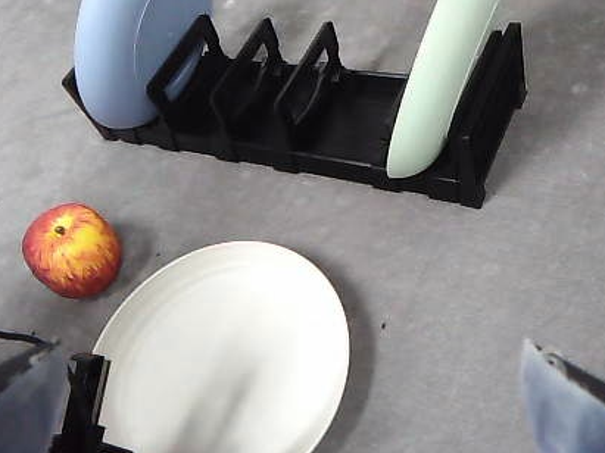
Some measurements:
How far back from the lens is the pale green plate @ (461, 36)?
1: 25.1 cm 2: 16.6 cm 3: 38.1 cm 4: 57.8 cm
3
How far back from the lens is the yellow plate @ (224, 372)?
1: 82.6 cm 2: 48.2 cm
2
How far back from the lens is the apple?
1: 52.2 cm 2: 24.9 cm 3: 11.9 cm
1
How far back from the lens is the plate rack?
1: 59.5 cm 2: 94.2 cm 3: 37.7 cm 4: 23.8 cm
1
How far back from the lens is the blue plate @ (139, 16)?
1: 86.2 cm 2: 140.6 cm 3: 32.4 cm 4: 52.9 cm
4
